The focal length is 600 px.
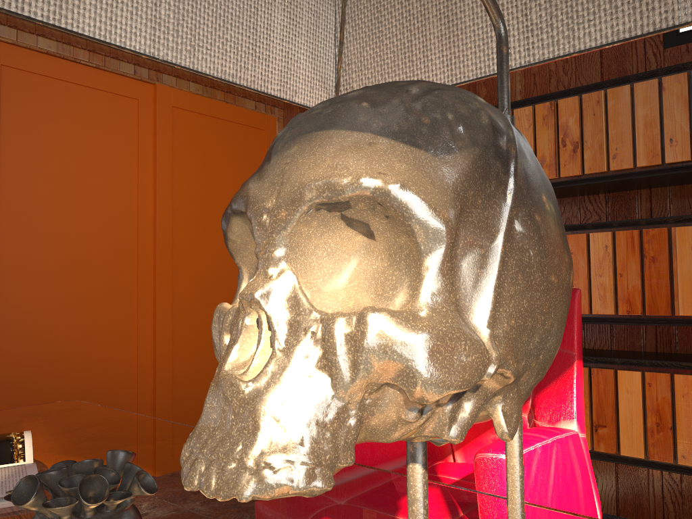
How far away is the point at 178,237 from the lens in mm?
3254

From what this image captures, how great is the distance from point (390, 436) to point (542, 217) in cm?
10

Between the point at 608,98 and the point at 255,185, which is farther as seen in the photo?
the point at 608,98

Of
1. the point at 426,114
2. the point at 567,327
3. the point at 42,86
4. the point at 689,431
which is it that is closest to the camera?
the point at 426,114

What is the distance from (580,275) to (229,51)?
2.18m

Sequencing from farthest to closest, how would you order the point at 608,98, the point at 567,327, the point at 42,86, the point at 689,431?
1. the point at 42,86
2. the point at 608,98
3. the point at 689,431
4. the point at 567,327

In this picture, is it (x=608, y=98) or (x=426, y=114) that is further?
(x=608, y=98)

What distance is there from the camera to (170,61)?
0.35 metres

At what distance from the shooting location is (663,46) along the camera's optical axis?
8.02ft

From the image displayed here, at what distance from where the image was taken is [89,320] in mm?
2889

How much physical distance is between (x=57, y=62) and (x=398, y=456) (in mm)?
2394

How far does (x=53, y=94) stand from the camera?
280 cm

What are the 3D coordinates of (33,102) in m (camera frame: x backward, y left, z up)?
(-2.73, 1.43, 0.72)

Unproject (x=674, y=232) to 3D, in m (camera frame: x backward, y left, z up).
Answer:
(-2.11, -1.16, 0.10)

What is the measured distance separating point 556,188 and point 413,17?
2.16 meters

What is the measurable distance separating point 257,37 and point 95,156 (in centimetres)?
283

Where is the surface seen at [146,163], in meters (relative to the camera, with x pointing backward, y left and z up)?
(-3.15, 1.05, 0.51)

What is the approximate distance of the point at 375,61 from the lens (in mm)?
434

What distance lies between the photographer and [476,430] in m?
1.73

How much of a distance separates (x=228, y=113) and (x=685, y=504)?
297 cm

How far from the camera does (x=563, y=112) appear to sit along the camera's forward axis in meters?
2.37

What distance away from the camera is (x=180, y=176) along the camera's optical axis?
3280 mm

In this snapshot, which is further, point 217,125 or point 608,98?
point 217,125
